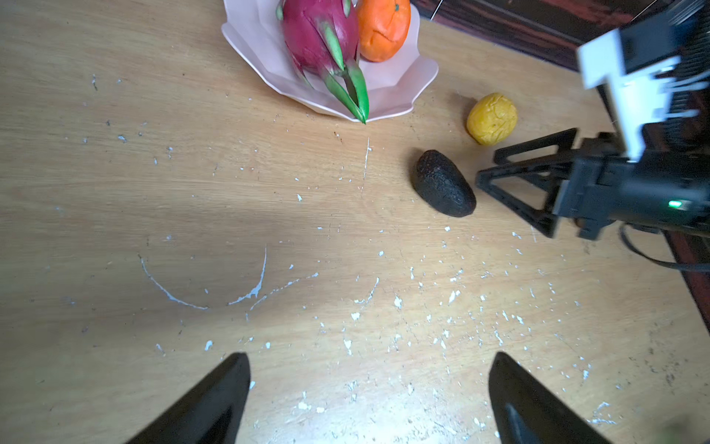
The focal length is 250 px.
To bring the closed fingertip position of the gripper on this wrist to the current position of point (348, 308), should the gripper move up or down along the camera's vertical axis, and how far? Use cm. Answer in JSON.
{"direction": "down", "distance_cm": 3.0}

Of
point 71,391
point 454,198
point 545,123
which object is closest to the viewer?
point 71,391

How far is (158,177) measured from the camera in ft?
0.74

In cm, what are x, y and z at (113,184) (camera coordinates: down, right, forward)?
(-3.2, -21.3, 21.4)

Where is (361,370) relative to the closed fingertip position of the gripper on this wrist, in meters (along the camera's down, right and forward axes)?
(0.081, 0.000, 0.142)

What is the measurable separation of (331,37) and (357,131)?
105 mm

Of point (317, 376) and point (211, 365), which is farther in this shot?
point (317, 376)

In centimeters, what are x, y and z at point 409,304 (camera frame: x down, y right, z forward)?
(8.4, 5.4, 27.5)

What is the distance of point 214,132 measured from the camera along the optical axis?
0.26 meters

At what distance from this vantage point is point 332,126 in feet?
1.02

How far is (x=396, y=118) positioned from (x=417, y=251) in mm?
182

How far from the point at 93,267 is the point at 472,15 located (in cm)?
66.1

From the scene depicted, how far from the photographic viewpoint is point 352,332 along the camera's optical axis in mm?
245

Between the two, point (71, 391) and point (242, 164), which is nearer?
point (71, 391)

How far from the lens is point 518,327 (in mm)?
317

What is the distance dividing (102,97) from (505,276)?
482mm

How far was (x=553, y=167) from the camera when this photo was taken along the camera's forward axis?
0.728 feet

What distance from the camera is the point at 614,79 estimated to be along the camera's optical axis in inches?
6.82

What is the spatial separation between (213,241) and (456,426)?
29.3 centimetres

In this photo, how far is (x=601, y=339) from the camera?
363 millimetres

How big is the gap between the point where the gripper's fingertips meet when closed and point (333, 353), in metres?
0.15

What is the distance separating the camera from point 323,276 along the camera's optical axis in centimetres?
25.2

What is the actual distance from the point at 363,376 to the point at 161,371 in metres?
0.16

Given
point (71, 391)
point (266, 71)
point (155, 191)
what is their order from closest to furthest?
point (71, 391)
point (155, 191)
point (266, 71)

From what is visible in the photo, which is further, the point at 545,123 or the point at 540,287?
the point at 545,123

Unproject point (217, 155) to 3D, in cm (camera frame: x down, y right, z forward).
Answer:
(-6.4, -14.5, 25.1)

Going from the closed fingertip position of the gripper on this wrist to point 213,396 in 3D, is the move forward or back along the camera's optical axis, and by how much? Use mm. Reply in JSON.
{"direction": "back", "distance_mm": 21}
